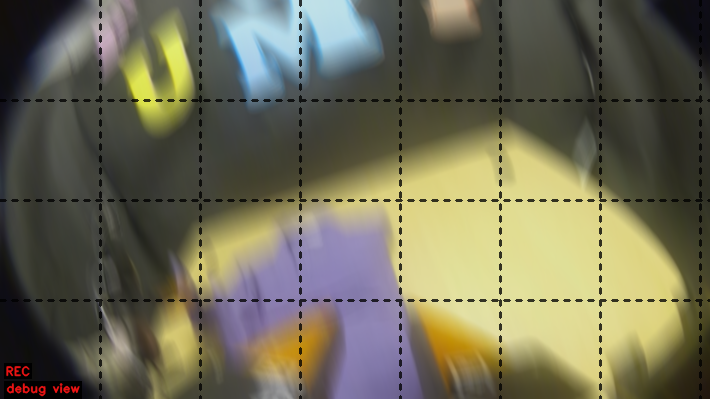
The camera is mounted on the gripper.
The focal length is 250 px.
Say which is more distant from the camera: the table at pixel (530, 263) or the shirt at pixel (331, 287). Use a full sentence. Of the table at pixel (530, 263) and the shirt at pixel (331, 287), the more distant from the viewpoint is the shirt.
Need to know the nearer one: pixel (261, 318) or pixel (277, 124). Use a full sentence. Between pixel (277, 124) and pixel (261, 318), the nearer to the camera turns out to be pixel (261, 318).
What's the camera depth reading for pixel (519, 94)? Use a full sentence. The picture puts pixel (519, 94) at a depth of 53.0 centimetres.
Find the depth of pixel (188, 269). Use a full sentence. The distance between the camera and pixel (188, 269) comes out to 59.9 centimetres.
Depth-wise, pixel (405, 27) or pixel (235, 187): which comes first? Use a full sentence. Measured from the camera, the closer of pixel (405, 27) and pixel (235, 187) is pixel (405, 27).
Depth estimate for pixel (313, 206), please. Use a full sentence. The picture puts pixel (313, 206) at a depth of 66.9 centimetres.
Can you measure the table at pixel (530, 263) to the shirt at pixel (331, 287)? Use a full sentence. The distance of the table at pixel (530, 263) from the shirt at pixel (331, 287) is about 33.1 centimetres.
